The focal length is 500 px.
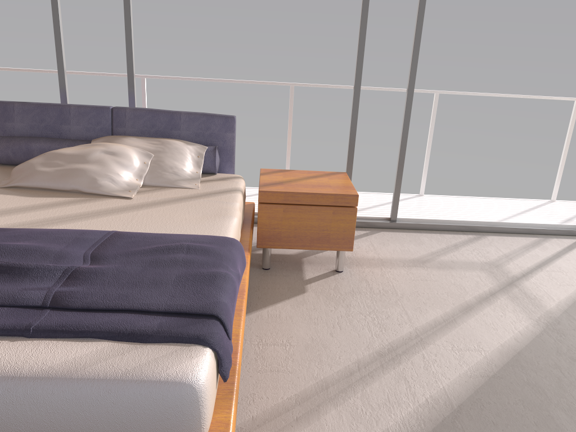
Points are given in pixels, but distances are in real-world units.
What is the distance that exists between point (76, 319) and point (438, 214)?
11.4ft

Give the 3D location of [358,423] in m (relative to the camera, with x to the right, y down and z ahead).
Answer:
(0.29, 0.84, 2.03)

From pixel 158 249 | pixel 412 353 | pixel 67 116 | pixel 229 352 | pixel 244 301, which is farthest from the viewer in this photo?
pixel 67 116

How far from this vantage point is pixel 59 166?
288cm

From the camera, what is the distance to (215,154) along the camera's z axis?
3298 millimetres

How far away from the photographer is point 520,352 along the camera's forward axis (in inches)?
101

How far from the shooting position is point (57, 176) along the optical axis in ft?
9.26

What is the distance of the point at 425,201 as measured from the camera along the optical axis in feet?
15.6

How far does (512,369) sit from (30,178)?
108 inches

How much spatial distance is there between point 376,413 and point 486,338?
93cm

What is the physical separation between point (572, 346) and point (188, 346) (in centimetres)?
216

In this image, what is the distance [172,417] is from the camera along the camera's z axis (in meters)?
1.39

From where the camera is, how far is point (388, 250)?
3752 millimetres

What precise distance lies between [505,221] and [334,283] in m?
1.98

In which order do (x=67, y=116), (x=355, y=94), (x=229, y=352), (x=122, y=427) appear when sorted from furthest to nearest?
1. (x=355, y=94)
2. (x=67, y=116)
3. (x=229, y=352)
4. (x=122, y=427)

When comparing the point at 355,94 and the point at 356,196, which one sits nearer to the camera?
the point at 356,196

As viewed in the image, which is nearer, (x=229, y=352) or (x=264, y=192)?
(x=229, y=352)

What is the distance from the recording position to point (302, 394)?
218 centimetres

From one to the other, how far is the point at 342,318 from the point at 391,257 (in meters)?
0.99

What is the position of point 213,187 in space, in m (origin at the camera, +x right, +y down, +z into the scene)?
(-0.46, -0.18, 3.07)

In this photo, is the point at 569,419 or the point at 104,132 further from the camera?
the point at 104,132

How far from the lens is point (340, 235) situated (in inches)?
126

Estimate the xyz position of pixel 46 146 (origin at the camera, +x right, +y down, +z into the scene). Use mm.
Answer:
(-1560, -450, 3228)
